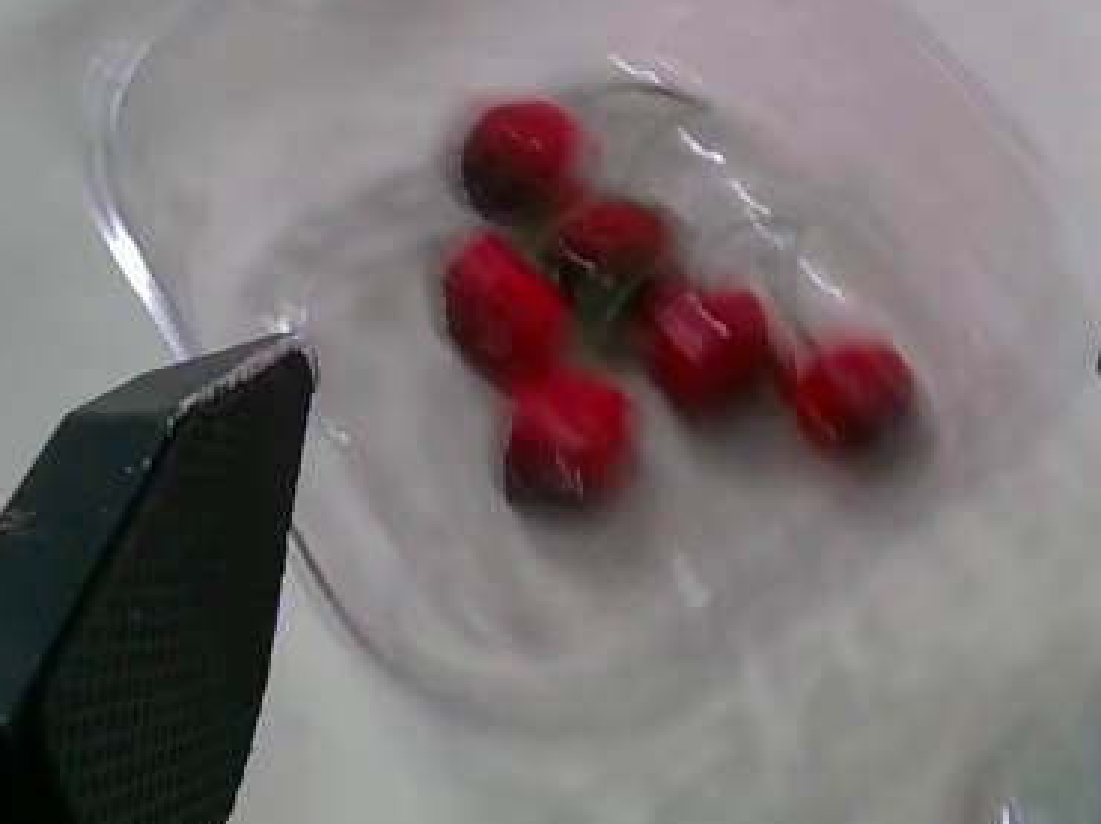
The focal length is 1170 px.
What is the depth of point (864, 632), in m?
0.240
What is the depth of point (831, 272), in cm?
28.0
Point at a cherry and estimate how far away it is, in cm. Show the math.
Pixel: (569, 420)
Edges: (565, 504), (574, 373)
Size in pixels = √((574 - 565)² + (504 - 373)²) = 131 px
Real size ≈ 2.7 cm
Depth = focal length · real size / size in pixels = 1170 · 2.7 / 131 = 24.1 cm
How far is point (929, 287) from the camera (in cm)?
27.7
